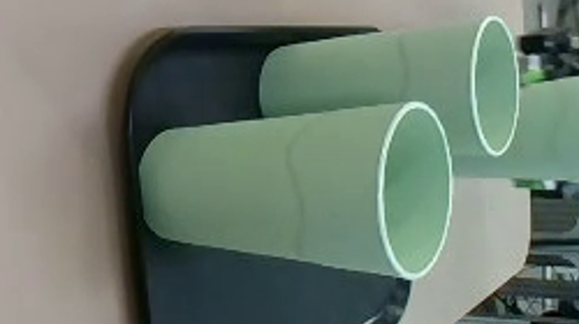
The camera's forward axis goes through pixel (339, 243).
Operator: Report the vector from the camera to the cups as three numbers in cm, with axes x right, y down, z forward.
Robot: (-2.3, -3.1, 40.0)
